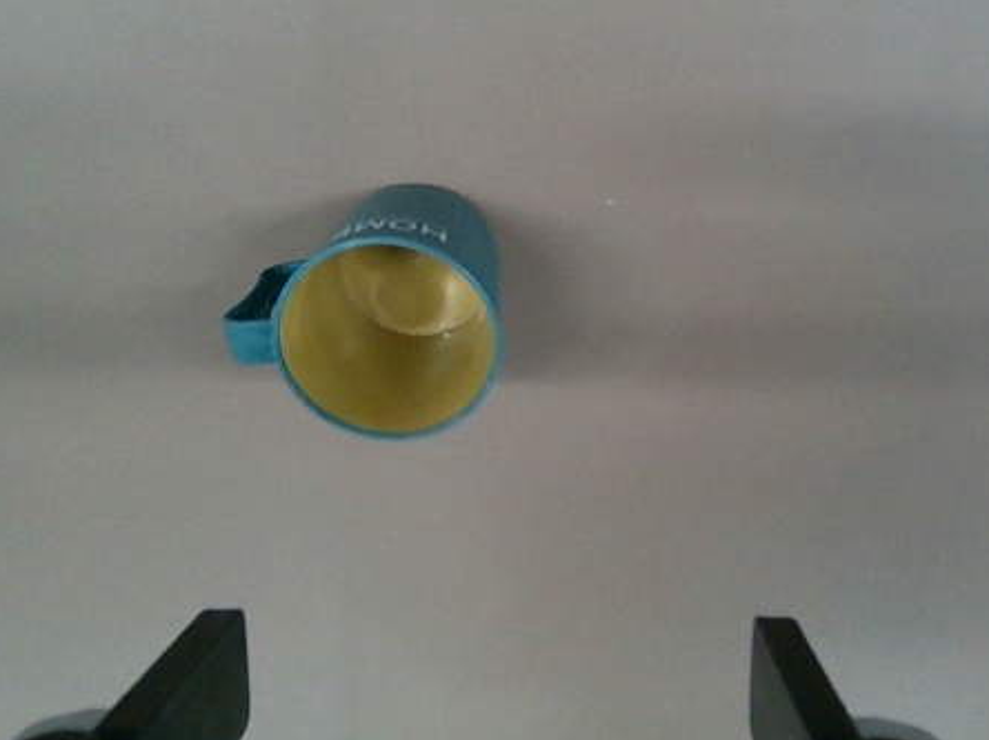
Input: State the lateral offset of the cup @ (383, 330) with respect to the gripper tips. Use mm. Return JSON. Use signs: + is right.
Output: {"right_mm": -73}
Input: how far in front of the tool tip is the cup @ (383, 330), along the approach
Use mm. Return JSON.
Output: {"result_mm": 253}
